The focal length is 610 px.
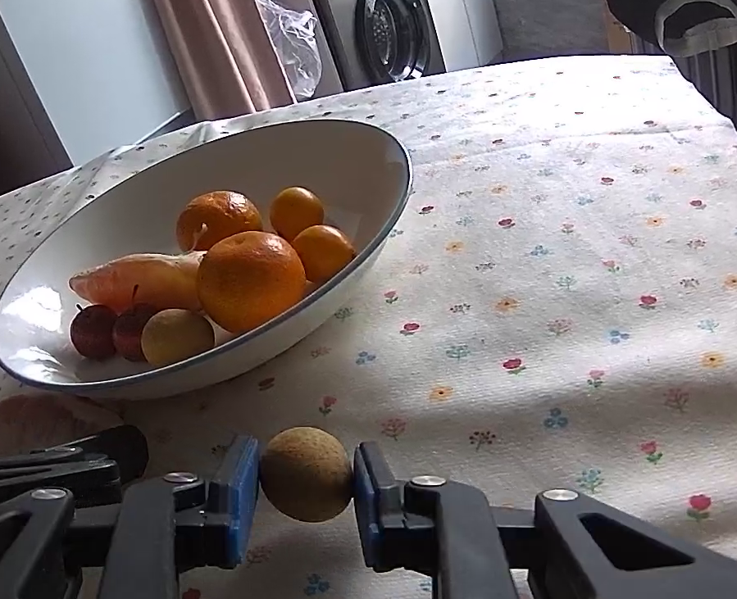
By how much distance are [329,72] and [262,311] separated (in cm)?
150.4

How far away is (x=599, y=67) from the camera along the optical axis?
0.395 meters

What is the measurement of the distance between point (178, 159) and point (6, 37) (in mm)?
802

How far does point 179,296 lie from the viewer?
9.26 inches

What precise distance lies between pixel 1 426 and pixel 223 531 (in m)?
0.174

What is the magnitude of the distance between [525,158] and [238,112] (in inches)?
41.56

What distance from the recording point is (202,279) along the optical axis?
0.738 ft

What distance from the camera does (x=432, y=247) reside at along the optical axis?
0.868 ft

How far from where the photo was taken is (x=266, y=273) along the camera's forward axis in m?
0.216

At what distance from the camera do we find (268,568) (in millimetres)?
157

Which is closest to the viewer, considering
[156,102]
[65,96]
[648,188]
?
[648,188]

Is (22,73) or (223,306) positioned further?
(22,73)

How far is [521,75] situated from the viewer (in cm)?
41.7

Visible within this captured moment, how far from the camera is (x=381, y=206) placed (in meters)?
0.250

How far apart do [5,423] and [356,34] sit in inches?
64.72

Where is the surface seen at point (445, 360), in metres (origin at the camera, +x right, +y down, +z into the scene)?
(0.026, 0.020, 0.206)

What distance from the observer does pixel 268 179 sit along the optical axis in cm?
32.3

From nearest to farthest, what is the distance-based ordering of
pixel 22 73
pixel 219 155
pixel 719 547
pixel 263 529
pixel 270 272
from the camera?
pixel 719 547, pixel 263 529, pixel 270 272, pixel 219 155, pixel 22 73

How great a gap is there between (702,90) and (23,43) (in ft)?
3.974

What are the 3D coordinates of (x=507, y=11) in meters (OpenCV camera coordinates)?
(0.645, -1.279, 2.475)

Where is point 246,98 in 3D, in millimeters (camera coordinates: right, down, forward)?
(-253, -428, 1231)

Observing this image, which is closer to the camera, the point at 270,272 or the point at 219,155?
the point at 270,272

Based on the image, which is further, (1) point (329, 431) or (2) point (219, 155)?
(2) point (219, 155)
